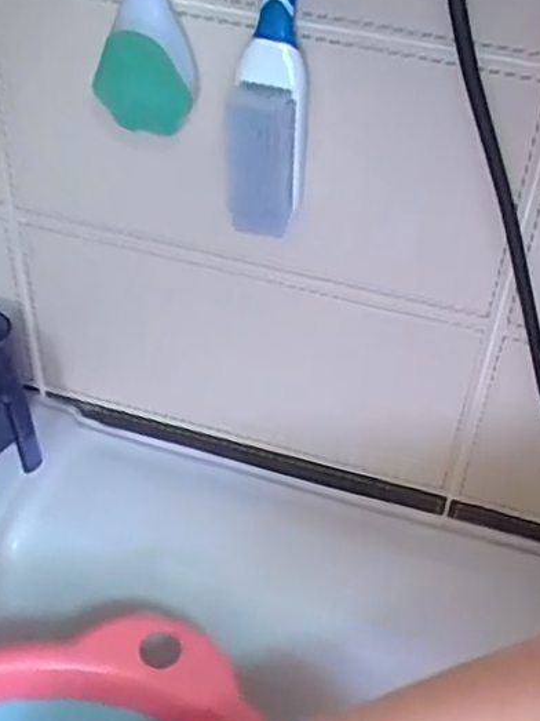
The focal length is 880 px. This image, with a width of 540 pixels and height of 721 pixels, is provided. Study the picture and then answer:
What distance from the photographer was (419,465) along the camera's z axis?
58.4cm

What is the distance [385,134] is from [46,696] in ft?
1.147

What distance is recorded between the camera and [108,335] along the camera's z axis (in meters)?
0.592

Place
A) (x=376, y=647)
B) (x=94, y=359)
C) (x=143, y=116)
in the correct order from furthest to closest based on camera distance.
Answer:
(x=94, y=359)
(x=376, y=647)
(x=143, y=116)

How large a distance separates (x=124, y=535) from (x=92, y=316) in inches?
5.77

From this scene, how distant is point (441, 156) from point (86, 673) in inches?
13.05

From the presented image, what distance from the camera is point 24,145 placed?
1.673ft

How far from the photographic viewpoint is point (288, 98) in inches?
16.15

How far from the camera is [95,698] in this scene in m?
0.493

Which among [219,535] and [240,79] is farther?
[219,535]

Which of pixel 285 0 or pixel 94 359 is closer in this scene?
pixel 285 0

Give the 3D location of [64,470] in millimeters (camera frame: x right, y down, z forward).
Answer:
(-143, 77, 620)

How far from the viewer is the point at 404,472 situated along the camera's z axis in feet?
1.944

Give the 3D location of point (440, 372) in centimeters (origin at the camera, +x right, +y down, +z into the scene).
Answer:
(10.3, 0.7, 52.7)

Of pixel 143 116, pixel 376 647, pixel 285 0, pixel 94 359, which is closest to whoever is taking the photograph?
pixel 285 0

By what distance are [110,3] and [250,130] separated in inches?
4.05

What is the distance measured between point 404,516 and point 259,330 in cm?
17.2

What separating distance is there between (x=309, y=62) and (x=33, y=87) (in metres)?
0.160

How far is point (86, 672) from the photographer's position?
48.0 centimetres

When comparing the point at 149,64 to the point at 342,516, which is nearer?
the point at 149,64

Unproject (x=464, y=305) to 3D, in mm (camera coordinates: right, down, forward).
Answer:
(112, -32, 499)

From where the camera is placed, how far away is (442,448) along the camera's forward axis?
0.568 m

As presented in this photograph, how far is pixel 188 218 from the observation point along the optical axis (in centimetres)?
50.8
